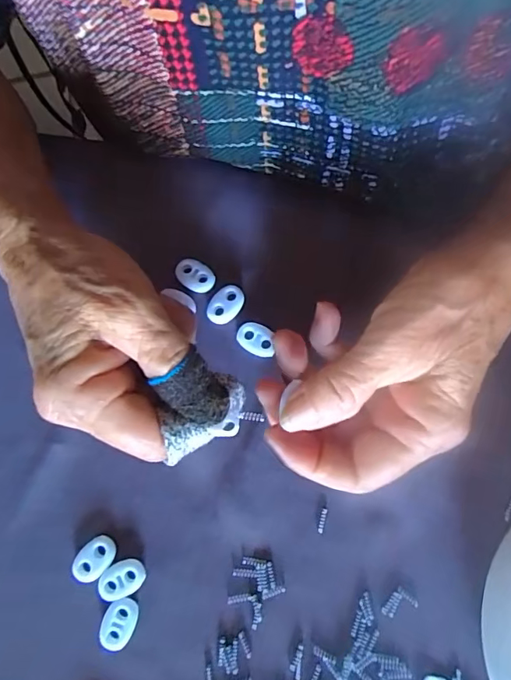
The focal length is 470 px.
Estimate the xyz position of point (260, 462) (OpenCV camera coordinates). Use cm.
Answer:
(0.3, 6.2, 23.6)

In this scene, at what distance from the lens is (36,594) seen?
22.9cm

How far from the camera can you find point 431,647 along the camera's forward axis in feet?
0.720

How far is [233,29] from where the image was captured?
18.2 centimetres

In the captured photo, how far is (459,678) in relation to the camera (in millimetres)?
215

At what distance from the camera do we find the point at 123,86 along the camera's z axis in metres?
0.229

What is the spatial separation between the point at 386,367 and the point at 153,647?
0.565ft

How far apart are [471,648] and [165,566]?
0.487 feet

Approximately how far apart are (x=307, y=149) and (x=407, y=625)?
236 millimetres

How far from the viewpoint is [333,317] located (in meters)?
0.220

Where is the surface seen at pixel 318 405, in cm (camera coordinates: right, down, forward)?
(2.5, 2.6, 18.5)

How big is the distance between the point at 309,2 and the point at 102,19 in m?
0.094

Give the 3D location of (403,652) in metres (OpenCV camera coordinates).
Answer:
(0.069, 0.146, 0.219)

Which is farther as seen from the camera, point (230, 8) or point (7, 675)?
point (7, 675)

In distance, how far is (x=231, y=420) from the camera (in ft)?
0.640

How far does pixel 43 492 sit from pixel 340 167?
0.731 feet

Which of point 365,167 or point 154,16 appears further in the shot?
point 365,167

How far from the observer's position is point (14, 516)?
0.768 ft

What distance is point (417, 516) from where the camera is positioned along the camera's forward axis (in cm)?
23.0

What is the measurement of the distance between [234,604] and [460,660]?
0.355ft

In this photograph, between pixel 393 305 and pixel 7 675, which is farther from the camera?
pixel 7 675
